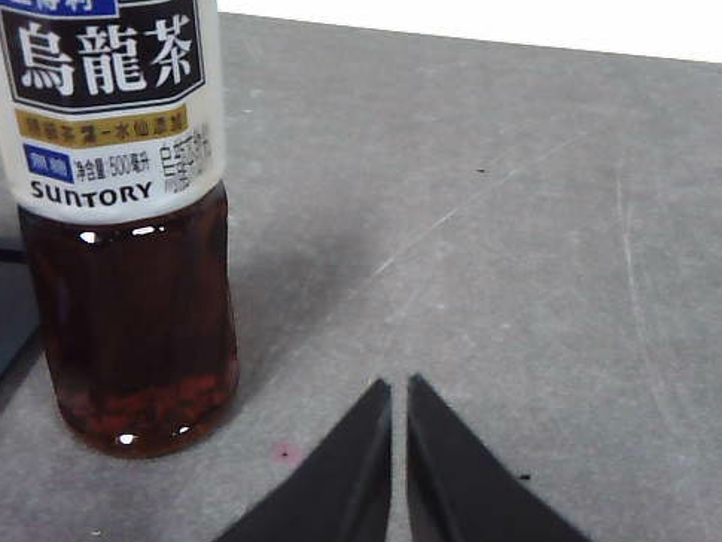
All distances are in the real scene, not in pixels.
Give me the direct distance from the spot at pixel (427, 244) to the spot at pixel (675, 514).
180 millimeters
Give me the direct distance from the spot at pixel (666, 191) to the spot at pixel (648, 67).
270 millimeters
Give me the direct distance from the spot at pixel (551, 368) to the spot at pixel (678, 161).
263 millimeters
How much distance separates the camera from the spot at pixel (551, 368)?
300 millimeters
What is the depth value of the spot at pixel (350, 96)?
528 millimeters
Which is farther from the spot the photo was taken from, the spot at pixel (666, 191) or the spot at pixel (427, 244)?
The spot at pixel (666, 191)
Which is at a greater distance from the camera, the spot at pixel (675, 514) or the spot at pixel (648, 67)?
The spot at pixel (648, 67)
